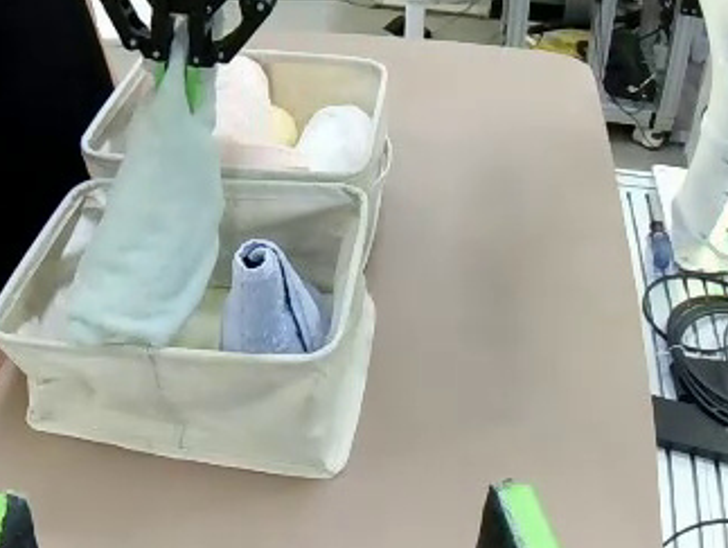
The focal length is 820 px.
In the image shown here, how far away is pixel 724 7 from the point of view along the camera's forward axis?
0.909 m

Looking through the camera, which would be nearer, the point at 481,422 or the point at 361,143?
the point at 481,422

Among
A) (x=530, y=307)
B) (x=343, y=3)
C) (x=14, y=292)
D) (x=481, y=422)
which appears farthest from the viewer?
(x=343, y=3)

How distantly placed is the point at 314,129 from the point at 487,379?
32.6cm

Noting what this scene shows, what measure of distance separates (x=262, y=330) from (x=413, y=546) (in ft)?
0.665

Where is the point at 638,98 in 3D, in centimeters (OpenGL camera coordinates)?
(94.1, 58.6, -262.3)

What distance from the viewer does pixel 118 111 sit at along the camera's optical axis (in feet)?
2.686

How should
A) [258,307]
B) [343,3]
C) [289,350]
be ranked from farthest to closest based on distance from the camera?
[343,3], [289,350], [258,307]

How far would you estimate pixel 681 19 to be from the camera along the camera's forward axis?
2374 mm

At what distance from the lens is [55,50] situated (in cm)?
76.7

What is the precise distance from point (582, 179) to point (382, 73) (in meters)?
0.278

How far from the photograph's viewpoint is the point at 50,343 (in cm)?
57.4

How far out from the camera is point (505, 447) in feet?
2.181

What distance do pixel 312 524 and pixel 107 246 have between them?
0.850ft

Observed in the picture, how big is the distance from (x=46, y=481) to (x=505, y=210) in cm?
56.1

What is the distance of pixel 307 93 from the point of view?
910 millimetres

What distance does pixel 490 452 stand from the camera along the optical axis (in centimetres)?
66.1

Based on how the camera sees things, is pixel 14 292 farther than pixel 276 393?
Yes

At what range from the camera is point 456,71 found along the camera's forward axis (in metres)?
1.144

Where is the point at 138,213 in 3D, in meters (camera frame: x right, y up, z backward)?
(-0.157, 0.043, -0.556)

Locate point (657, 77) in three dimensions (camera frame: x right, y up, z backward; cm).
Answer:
(99.2, 64.6, -256.9)

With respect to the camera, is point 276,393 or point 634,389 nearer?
point 276,393

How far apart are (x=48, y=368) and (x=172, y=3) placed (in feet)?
0.962
